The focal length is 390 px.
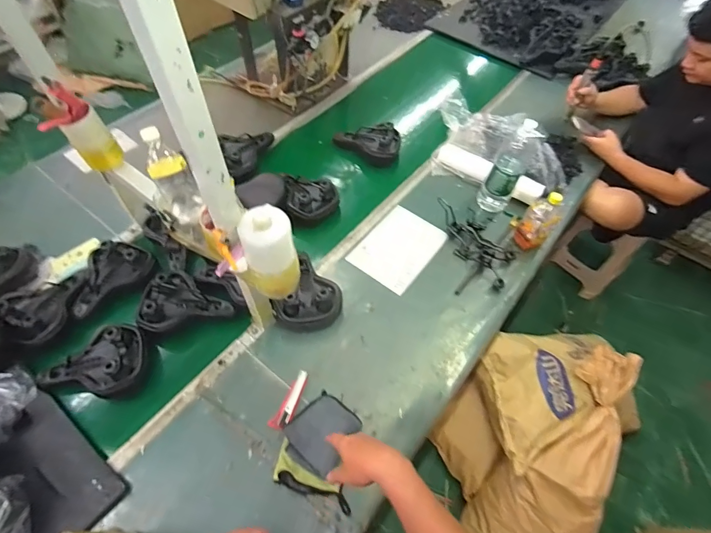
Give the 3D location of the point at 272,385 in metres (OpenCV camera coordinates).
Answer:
(-0.209, 0.303, 0.966)

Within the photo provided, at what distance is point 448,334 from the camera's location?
1.06 m

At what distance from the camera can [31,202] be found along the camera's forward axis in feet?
4.61

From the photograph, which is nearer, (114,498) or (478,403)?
(114,498)

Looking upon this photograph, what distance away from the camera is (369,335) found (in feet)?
3.48

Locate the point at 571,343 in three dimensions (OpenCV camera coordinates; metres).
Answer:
(0.826, 0.295, 1.448)

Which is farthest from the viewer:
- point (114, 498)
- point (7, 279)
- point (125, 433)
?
point (7, 279)

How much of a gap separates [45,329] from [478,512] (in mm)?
1481

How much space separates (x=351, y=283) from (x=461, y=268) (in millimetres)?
351

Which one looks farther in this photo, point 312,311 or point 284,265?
point 312,311

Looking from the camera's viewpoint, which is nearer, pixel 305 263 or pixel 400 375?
pixel 400 375

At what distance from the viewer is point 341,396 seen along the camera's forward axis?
0.98 m

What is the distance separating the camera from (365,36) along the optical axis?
198.9 centimetres

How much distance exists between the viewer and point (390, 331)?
42.23 inches

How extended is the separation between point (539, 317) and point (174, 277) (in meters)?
1.71

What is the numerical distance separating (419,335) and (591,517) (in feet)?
2.77

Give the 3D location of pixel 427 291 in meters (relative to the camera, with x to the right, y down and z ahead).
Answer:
(0.218, 0.077, 1.155)

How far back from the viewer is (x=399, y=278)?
117.4 centimetres

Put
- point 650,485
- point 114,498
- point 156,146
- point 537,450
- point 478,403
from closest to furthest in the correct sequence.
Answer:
point 156,146 → point 114,498 → point 537,450 → point 478,403 → point 650,485

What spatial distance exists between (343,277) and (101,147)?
0.69m

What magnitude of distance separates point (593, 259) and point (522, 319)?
1.446ft

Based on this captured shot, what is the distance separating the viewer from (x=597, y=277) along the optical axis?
187.7cm

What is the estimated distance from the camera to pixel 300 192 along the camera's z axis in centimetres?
129.8
